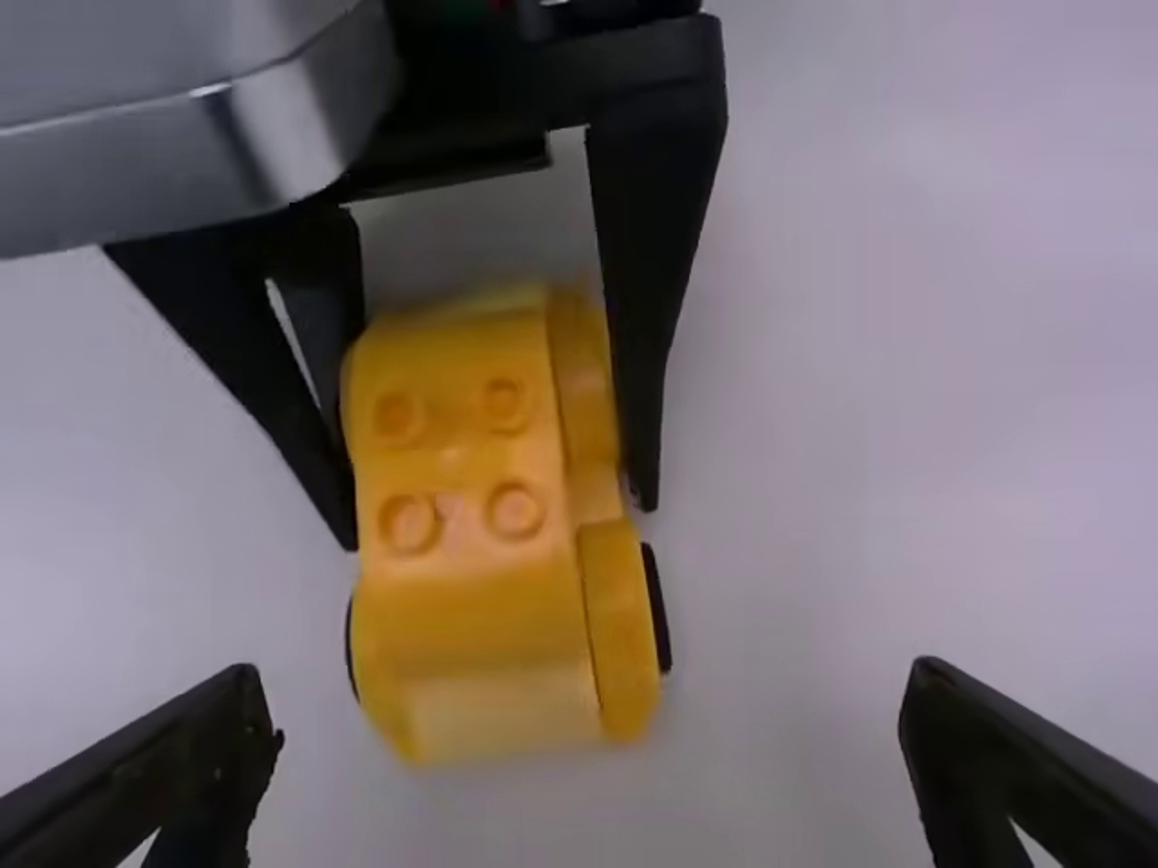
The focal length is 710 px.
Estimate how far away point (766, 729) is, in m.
0.151
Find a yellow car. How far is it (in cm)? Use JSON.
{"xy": [484, 597], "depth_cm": 11.0}
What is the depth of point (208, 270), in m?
0.115
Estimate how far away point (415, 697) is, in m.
0.117
